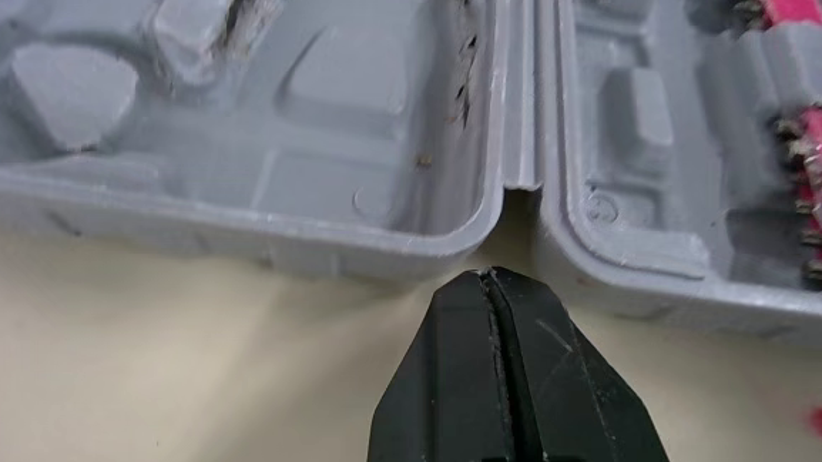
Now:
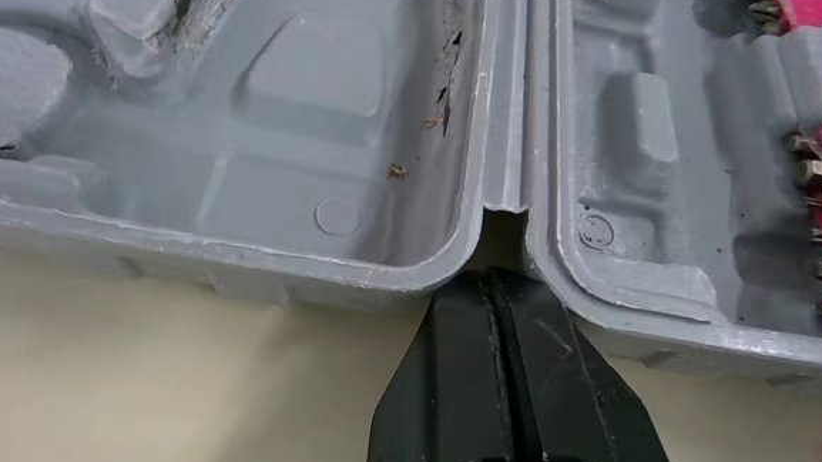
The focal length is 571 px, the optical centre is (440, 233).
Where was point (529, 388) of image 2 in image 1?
on the gripper
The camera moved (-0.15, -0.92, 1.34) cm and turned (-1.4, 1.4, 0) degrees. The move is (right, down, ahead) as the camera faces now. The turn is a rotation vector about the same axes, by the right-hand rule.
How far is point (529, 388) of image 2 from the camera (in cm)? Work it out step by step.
Same point in image 1: it moves with the camera, so can't triangulate
Depth by eye: about 6.3 cm
